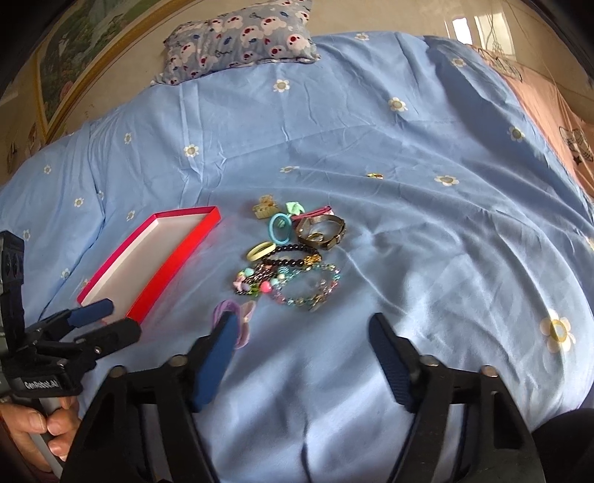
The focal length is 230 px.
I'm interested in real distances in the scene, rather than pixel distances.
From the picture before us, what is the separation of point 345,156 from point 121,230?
71.0 centimetres

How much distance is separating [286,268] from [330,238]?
0.229 feet

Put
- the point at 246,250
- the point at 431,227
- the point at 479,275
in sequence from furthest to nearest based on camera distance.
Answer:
the point at 246,250
the point at 431,227
the point at 479,275

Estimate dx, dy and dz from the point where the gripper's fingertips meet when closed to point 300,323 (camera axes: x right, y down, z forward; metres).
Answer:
(-0.002, 0.019, 0.054)

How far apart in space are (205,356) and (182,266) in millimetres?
284

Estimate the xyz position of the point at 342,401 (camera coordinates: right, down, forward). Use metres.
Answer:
(0.026, 0.093, 0.122)

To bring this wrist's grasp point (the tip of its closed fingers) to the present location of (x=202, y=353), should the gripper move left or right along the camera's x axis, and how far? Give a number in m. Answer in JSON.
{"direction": "left", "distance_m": 0.039}

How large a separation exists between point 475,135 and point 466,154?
0.07m

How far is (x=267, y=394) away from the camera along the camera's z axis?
13.7 cm

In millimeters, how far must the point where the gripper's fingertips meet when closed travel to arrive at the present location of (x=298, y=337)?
47

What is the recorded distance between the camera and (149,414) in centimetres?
13.2

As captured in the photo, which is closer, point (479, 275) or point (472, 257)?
point (479, 275)

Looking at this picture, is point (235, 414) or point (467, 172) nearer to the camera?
point (235, 414)

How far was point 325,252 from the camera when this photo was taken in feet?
0.86

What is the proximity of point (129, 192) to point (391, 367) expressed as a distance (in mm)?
915

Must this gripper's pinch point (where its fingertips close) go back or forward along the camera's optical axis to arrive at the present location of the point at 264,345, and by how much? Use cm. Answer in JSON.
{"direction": "forward", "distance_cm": 4.1}

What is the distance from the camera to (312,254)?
266 millimetres

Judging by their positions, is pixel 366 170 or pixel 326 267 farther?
pixel 366 170

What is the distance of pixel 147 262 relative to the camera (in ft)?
1.16

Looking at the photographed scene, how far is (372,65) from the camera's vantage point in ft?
1.48

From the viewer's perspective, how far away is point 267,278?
0.815ft

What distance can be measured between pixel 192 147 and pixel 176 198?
6.32 inches

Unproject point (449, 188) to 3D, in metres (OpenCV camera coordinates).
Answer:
(0.236, -0.108, 0.301)

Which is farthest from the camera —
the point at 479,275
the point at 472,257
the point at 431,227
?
the point at 431,227

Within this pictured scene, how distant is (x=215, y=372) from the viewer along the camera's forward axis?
77 millimetres

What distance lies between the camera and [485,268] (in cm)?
17.2

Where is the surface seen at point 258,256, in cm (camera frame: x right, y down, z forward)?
(-5.3, 0.1, 27.2)
